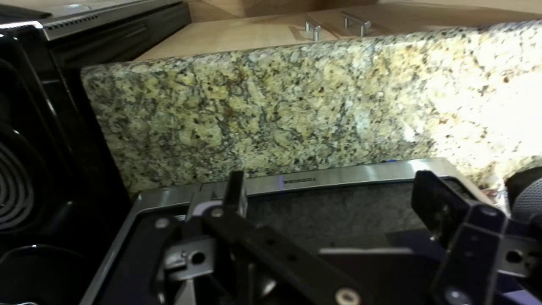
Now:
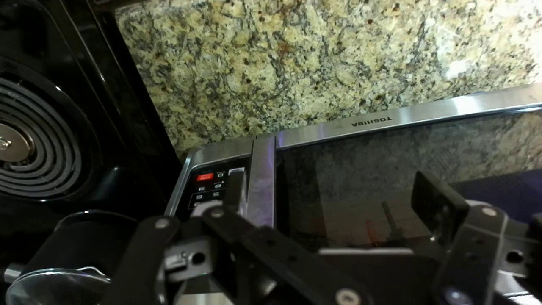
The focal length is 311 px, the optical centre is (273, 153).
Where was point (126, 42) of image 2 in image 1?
[88, 96]
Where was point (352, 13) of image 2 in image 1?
[285, 91]
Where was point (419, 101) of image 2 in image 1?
[344, 164]
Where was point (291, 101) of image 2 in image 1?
[235, 156]
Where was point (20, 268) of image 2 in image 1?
out of view
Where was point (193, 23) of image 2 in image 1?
[150, 86]
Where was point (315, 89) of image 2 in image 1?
[256, 147]
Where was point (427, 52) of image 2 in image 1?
[348, 126]
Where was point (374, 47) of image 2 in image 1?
[305, 118]
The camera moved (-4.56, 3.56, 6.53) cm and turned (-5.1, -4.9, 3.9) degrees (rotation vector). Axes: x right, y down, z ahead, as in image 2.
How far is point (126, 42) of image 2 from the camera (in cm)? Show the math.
Match in image 1: (88, 96)
Lens distortion: small
Corrected for the turn = (88, 96) rotated by (5.1, 4.9, -3.9) degrees = (115, 82)
Parallax in y = 82 − 42 = 40 px
Pixels from centre = 82 − 153 = -71 px
Depth = (focal length × move down − pixels from centre × move ahead) / parallax = (311 × 3.56 − (-71) × 6.53) / 40 = (1107.16 − (-463.63)) / 40 = 1570.79 / 40 = 39.3 cm
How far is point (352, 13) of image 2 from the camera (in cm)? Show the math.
Match in image 1: (285, 91)
Lens distortion: small
Corrected for the turn = (285, 91) rotated by (5.1, 4.9, -3.9) degrees = (307, 59)
Parallax in y = 59 − 13 = 46 px
Pixels from centre = 59 − 153 = -94 px
Depth = (focal length × move down − pixels from centre × move ahead) / parallax = (311 × 3.56 − (-94) × 6.53) / 46 = (1107.16 − (-613.82)) / 46 = 1720.98 / 46 = 37.4 cm
